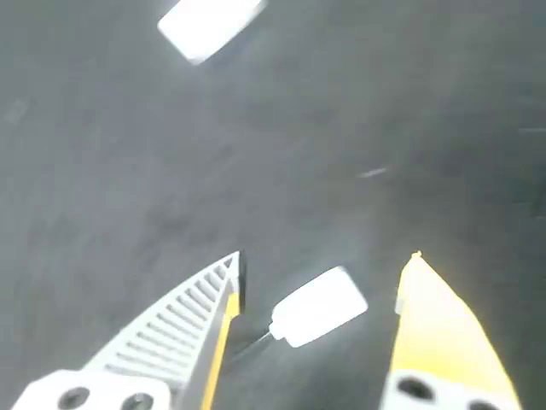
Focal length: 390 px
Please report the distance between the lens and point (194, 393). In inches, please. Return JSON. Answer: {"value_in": 3.2}
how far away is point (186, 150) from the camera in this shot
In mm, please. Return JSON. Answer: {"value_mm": 252}
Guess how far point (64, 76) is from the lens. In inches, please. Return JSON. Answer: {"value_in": 9.9}
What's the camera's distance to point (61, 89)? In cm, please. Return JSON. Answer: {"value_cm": 25.2}
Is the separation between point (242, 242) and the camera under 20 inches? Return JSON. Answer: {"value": true}
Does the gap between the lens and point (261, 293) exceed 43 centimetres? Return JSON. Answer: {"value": false}
